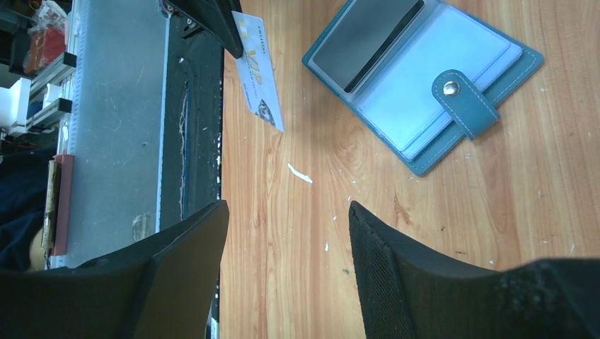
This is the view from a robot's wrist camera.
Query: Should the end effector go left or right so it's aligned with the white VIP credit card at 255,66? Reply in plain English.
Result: The white VIP credit card at 255,66 lies to the gripper's left.
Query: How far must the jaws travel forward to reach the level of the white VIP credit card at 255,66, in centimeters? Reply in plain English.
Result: In the gripper's forward direction, the gap from the tips to the white VIP credit card at 255,66 measures 11.6 centimeters.
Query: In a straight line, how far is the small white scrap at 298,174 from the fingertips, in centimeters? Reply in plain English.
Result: The gap between the jaw tips and the small white scrap at 298,174 is about 13.8 centimeters.
